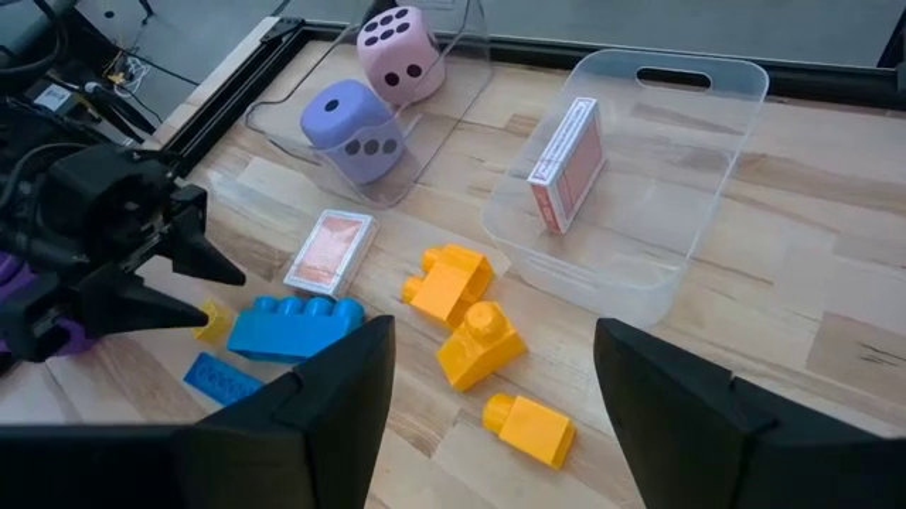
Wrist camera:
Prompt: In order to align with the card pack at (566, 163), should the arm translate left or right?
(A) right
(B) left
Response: A

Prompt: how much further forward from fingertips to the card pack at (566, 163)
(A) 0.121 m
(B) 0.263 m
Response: B

